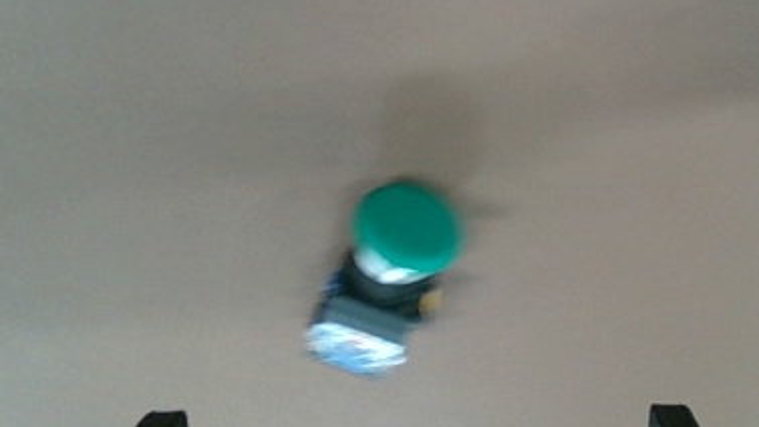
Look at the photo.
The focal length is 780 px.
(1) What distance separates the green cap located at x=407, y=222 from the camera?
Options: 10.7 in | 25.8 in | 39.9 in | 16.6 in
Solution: 10.7 in
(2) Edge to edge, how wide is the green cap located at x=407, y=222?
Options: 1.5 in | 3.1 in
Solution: 1.5 in
